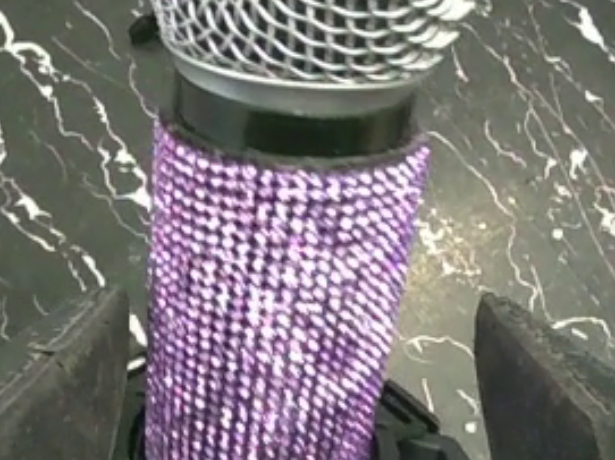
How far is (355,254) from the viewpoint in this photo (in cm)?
12.7

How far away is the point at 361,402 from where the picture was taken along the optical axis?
0.474 ft

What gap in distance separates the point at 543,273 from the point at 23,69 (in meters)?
0.362

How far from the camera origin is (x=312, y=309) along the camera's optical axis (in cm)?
12.8

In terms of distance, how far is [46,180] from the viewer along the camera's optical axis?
56.1 centimetres

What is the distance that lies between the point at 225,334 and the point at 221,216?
19mm

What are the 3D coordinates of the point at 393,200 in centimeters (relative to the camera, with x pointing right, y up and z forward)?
(1.2, 0.4, 12.7)

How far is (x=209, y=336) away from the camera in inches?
5.21

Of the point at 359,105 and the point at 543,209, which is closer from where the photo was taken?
the point at 359,105

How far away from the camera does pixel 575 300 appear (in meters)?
0.560

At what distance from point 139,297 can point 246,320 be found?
42.6 centimetres

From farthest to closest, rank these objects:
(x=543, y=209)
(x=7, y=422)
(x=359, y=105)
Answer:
(x=543, y=209) > (x=359, y=105) > (x=7, y=422)

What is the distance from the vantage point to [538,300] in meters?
0.559

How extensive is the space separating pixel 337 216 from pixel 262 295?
0.016m

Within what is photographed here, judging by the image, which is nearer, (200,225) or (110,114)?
(200,225)

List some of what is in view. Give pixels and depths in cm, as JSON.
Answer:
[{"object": "sparkly purple microphone", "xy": [291, 243], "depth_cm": 12.3}]

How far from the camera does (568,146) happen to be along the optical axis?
59.1 centimetres

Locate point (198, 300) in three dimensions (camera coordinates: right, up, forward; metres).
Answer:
(-0.016, -0.010, 0.131)
